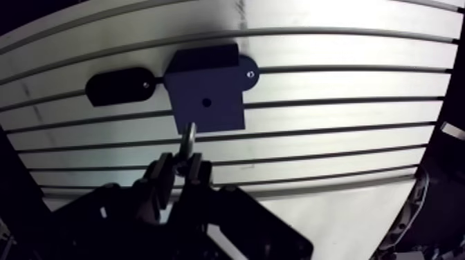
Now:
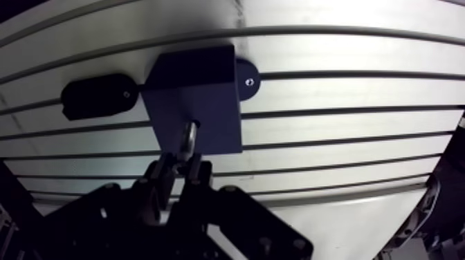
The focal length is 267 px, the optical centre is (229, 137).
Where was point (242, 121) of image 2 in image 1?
[244, 110]
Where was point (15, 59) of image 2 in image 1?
[44, 53]
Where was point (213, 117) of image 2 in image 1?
[222, 97]
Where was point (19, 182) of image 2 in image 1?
[31, 177]
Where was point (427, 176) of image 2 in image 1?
[415, 168]
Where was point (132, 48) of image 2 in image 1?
[153, 45]
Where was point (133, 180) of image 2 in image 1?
[144, 170]
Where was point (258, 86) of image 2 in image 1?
[257, 78]
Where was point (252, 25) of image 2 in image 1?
[253, 27]
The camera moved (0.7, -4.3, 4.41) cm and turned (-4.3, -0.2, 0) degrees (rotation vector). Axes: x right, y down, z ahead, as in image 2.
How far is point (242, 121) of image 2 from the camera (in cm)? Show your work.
Same point in image 1: (244, 110)
Lens distortion: small
With the camera's turn undone = (244, 110) rotated by (4.3, 0.2, 0) degrees = (245, 90)
Shift in y = 90 - 121 = -31 px
Pixels from centre = 90 - 137 = -47 px
Depth = (focal length × move down - pixels from centre × move ahead) / shift = (267 × (-4.3) - (-47) × 4.41) / (-31) = (-1148.1 - (-207.27)) / (-31) = -940.83 / (-31) = 30.3 cm
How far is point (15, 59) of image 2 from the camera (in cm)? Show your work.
Same point in image 1: (44, 53)
Lens distortion: too large to triangulate
Estimated depth ≈ 23.9 cm
